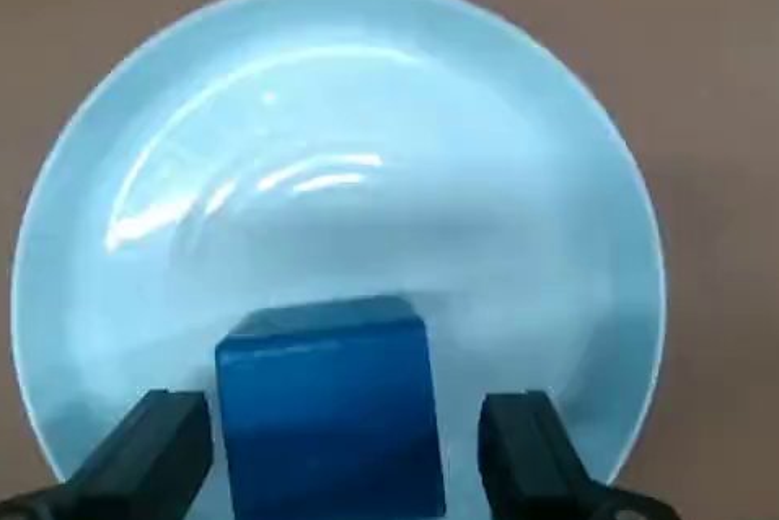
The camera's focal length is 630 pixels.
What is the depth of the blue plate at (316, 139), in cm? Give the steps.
Actual size ~ 18.6 cm
Edge pixels: (52, 152), (648, 398)
Apparent size = sqrt((648 - 52)**2 + (398 - 152)**2) = 645 px
Distance = focal length * actual size / apparent size = 630 * 18.6 / 645 = 18.2 cm
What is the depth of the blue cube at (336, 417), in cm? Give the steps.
Actual size ~ 5.0 cm
Edge pixels: (222, 432), (434, 405)
Apparent size = sqrt((434 - 222)**2 + (432 - 405)**2) = 214 px
Distance = focal length * actual size / apparent size = 630 * 5.0 / 214 = 14.7 cm
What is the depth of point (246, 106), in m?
0.19
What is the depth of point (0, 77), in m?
0.19
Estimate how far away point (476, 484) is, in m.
0.20
